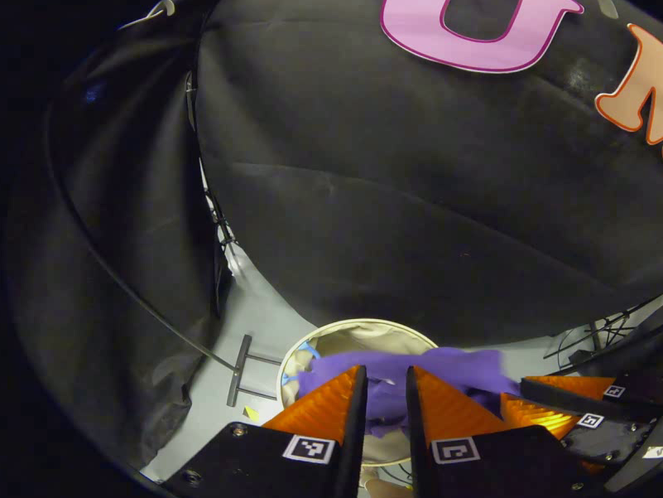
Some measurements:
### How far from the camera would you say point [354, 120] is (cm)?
36.1 centimetres from the camera.

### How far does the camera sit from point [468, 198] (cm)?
The depth is 39.2 centimetres.

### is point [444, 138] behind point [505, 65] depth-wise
yes

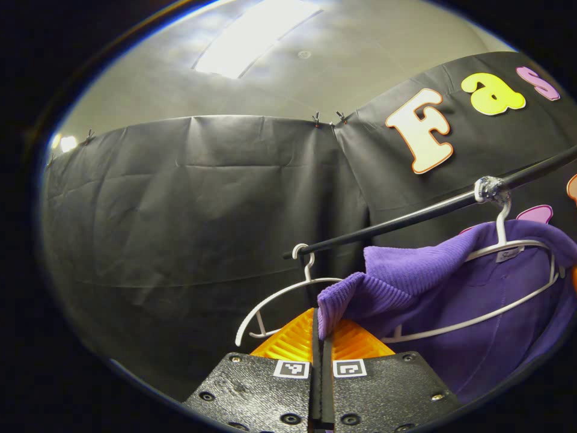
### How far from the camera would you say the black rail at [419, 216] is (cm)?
19.7 centimetres from the camera.

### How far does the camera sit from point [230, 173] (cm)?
The depth is 56.0 centimetres.

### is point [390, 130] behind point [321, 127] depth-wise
no

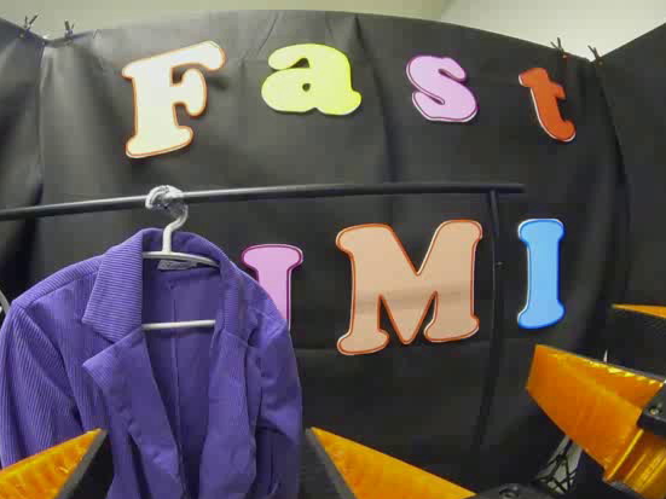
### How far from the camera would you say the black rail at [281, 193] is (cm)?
45.0 centimetres from the camera.

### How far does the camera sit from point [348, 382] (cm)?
The depth is 75.2 centimetres.

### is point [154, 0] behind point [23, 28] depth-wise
yes

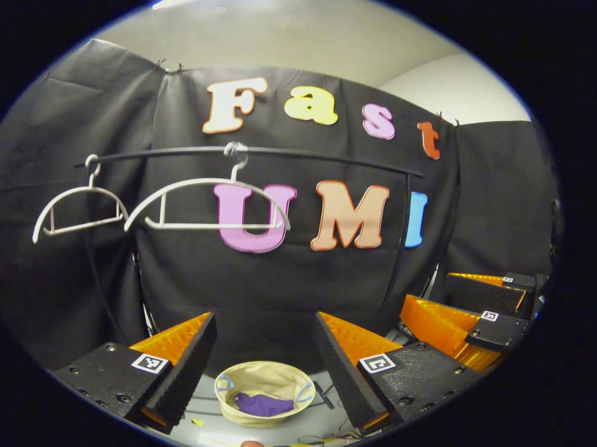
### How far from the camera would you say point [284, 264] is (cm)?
71.1 centimetres from the camera.

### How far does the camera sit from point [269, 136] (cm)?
The depth is 63.7 centimetres.

